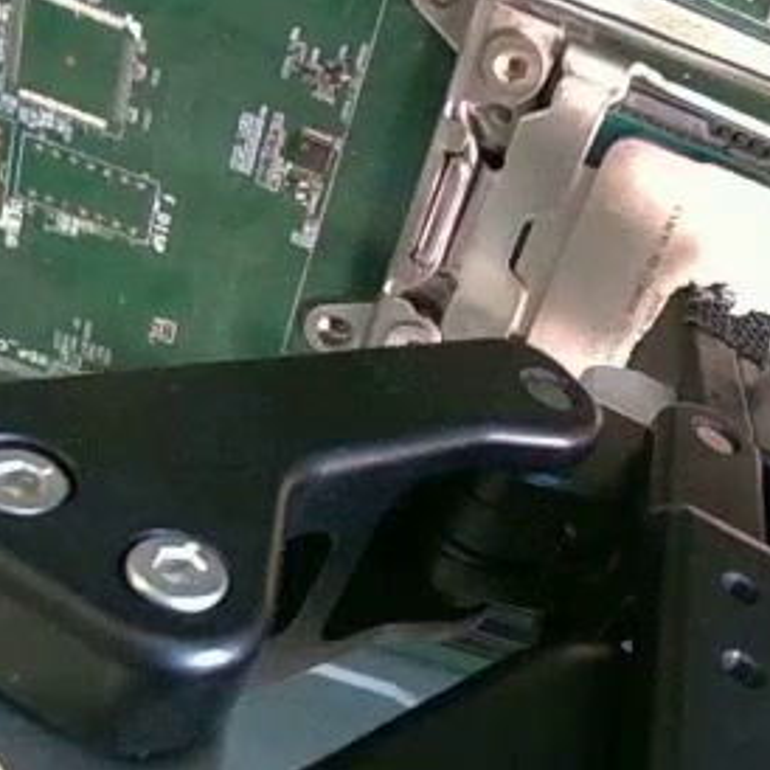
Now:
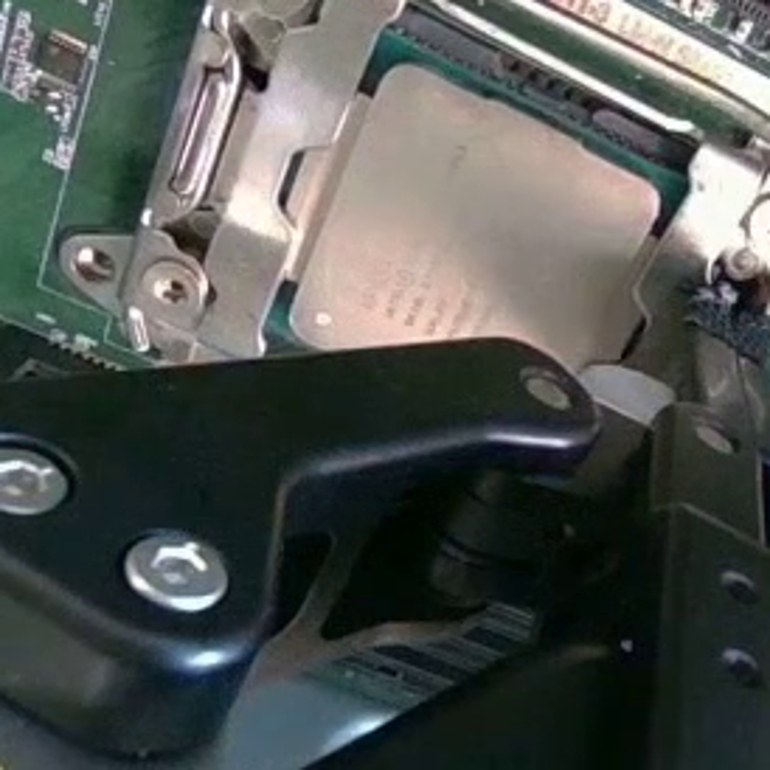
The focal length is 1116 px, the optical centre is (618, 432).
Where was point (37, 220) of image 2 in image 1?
[283, 295]
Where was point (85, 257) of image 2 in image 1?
[324, 324]
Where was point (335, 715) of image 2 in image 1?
hidden
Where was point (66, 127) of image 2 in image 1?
[312, 211]
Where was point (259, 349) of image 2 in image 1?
hidden
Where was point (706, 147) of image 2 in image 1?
out of view
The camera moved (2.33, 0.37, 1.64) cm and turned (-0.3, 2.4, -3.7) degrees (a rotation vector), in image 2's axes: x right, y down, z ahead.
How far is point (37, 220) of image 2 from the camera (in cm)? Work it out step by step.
Match in image 1: (283, 295)
Lens distortion: small
Without the rotation = (283, 295) rotated by (0.3, -2.4, 3.7) degrees = (241, 264)
Parallax in x = 241 - 37 = 204 px
Pixels from centre = 241 - 618 = -377 px
Depth = (focal length * move right - pixels from centre * move ahead) / parallax = (1116 * 2.33 - (-377) * 1.64) / 204 = (2600.28 - (-618.28)) / 204 = 3218.56 / 204 = 15.8 cm
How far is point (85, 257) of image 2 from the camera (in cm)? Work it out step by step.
Match in image 1: (324, 324)
Lens distortion: small
Without the rotation = (324, 324) rotated by (0.3, -2.4, 3.7) degrees = (281, 296)
Parallax in x = 281 - 85 = 196 px
Pixels from centre = 281 - 618 = -337 px
Depth = (focal length * move right - pixels from centre * move ahead) / parallax = (1116 * 2.33 - (-337) * 1.64) / 196 = (2600.28 - (-552.68)) / 196 = 3152.96 / 196 = 16.1 cm
